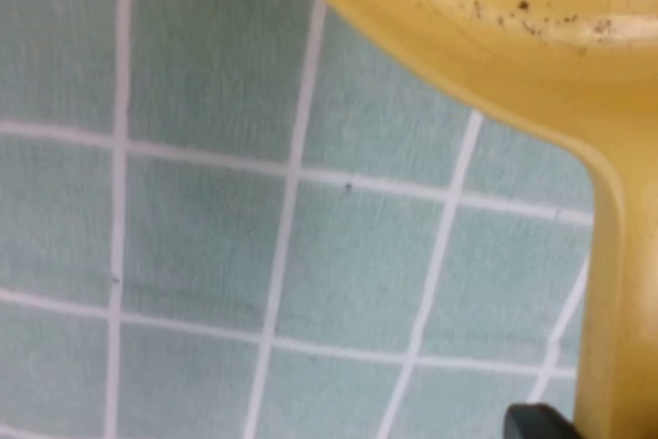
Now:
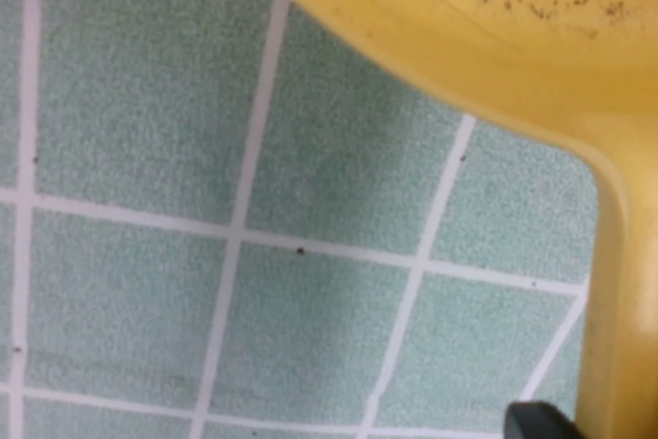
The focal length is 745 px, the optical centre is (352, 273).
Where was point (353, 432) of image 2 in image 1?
[400, 360]
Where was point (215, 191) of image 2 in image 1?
[275, 133]
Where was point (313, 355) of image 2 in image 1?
[363, 284]
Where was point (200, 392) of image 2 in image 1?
[267, 318]
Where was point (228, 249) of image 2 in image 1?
[287, 185]
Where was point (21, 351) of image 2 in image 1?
[118, 281]
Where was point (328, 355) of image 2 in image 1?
[376, 284]
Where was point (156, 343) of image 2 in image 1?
[228, 273]
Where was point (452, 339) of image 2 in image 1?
[486, 268]
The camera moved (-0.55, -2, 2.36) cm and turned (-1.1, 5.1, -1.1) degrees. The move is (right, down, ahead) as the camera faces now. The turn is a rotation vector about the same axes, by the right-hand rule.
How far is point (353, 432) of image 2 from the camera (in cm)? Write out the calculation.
Same point in image 1: (400, 360)
Lens distortion: small
With the camera's turn undone = (400, 360) rotated by (1.1, -5.1, 1.1) degrees = (332, 346)
Parallax in y = 346 − 432 = -86 px
Pixels from centre = 346 − 273 = 73 px
Depth = (focal length × move down − pixels from centre × move ahead) ÷ parallax = (745 × (-2) − 73 × 2.36) ÷ (-86) = (-1490 − 172.28) ÷ (-86) = -1662.28 ÷ (-86) = 19.3 cm
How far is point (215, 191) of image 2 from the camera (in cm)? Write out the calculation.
Same point in image 1: (275, 133)
Lens distortion: small
With the camera's turn undone = (275, 133) rotated by (1.1, -5.1, 1.1) degrees = (210, 114)
Parallax in y = 114 − 191 = -77 px
Pixels from centre = 114 − 273 = -159 px
Depth = (focal length × move down − pixels from centre × move ahead) ÷ parallax = (745 × (-2) − (-159) × 2.36) ÷ (-77) = (-1490 − (-375.24)) ÷ (-77) = -1114.76 ÷ (-77) = 14.5 cm
